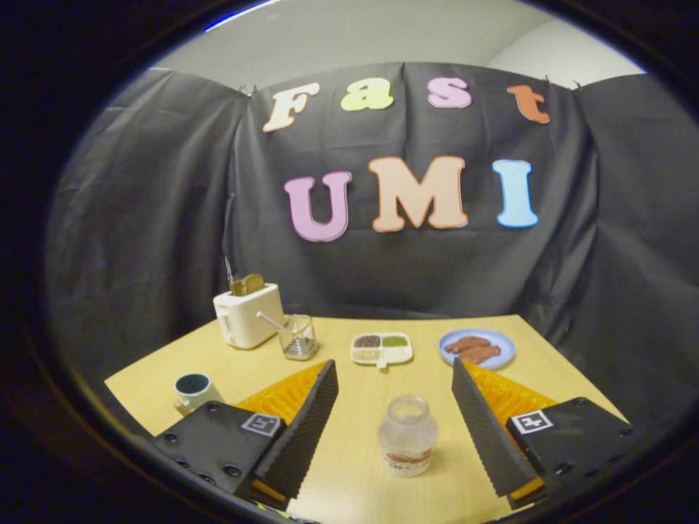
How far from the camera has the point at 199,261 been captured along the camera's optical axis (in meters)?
1.019

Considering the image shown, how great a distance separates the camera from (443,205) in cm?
76.6

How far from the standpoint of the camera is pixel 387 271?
0.871m

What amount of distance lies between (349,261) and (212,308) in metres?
0.786

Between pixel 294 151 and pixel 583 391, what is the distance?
1.344m

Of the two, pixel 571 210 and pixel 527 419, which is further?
pixel 571 210

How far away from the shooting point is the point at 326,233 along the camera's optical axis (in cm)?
94.4

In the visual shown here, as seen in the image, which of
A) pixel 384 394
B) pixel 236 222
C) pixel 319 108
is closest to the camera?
pixel 384 394

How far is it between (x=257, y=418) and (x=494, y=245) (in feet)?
2.788

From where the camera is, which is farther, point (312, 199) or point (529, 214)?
point (312, 199)

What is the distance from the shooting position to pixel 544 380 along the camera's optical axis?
0.995 feet

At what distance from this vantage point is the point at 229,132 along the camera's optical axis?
103.2cm

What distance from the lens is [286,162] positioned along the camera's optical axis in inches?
38.59

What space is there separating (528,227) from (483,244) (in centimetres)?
18.8

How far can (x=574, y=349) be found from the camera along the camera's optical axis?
0.575m

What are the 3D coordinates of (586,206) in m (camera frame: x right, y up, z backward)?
(0.829, 0.255, -0.517)

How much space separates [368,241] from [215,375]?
71.2cm

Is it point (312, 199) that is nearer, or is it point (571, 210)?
point (571, 210)

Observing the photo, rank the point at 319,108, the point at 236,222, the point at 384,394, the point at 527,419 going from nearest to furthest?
the point at 527,419 → the point at 384,394 → the point at 319,108 → the point at 236,222

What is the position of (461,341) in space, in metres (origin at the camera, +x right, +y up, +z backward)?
(0.258, -0.219, -0.492)

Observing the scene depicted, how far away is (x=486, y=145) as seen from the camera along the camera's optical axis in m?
0.670

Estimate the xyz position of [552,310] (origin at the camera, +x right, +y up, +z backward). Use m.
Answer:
(0.720, -0.200, -0.617)

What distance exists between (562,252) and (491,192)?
0.369 meters
